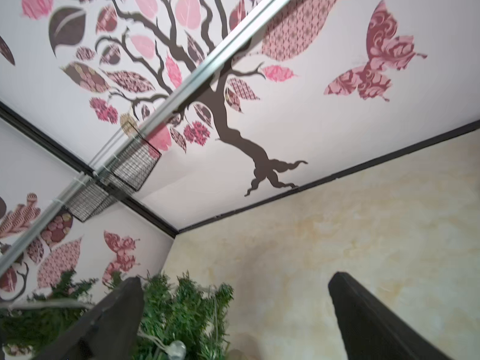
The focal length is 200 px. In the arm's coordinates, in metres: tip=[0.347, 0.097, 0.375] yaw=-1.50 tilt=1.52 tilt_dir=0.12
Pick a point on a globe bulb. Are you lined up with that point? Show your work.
Globe bulb: at (176, 348)
Where the gripper would land if lowered vertically: below the image
Gap right in the image ~ -0.185 m
Gap up in the image ~ 0.052 m
Image right, in the arm's axes = (cos(yaw), sin(yaw)) = (cos(-1.50), sin(-1.50)) = (0.071, -0.997)
Image up, in the arm's axes = (-sin(yaw), cos(yaw)) = (0.997, 0.071)
Move = gap right * image right + gap up * image up = -0.185 * (0.071, -0.997) + 0.052 * (0.997, 0.071) = (0.039, 0.188) m
Goal = tip + move = (0.347, 0.097) + (0.039, 0.188) = (0.386, 0.285) m
Distance to move = sqrt(0.039**2 + 0.188**2) = 0.192 m
Lined up (within 0.02 m)? 0.192 >= 0.02, so no
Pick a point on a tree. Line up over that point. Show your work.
Tree: at (186, 307)
Where the gripper would land if lowered vertically: below the image
Gap right in the image ~ -0.190 m
Gap up in the image ~ 0.101 m
Image right, in the arm's axes = (cos(yaw), sin(yaw)) = (cos(-1.50), sin(-1.50)) = (0.071, -0.997)
Image up, in the arm's axes = (-sin(yaw), cos(yaw)) = (0.997, 0.071)
Move = gap right * image right + gap up * image up = -0.190 * (0.071, -0.997) + 0.101 * (0.997, 0.071) = (0.087, 0.197) m
Goal = tip + move = (0.347, 0.097) + (0.087, 0.197) = (0.434, 0.294) m
Distance to move = sqrt(0.087**2 + 0.197**2) = 0.215 m
Lined up to begin with (within 0.02 m)? 0.215 >= 0.02, so no
